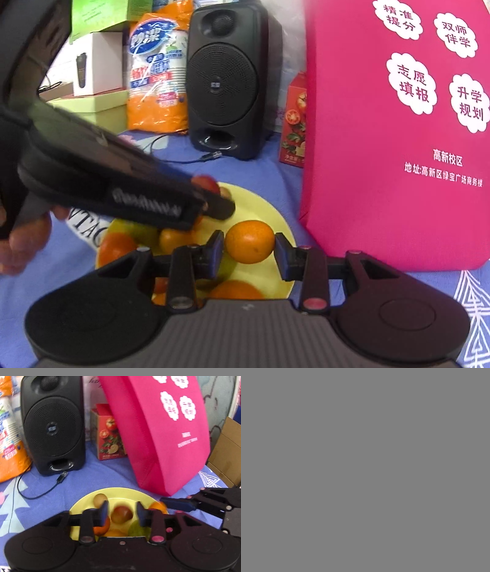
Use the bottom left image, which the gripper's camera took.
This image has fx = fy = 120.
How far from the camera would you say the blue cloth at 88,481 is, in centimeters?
25 centimeters

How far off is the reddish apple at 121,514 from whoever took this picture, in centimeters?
18 centimeters

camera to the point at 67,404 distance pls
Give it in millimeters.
170 millimeters

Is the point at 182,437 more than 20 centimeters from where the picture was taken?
Yes

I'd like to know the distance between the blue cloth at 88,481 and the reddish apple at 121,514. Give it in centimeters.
11 centimeters

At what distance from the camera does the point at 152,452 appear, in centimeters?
19 centimeters

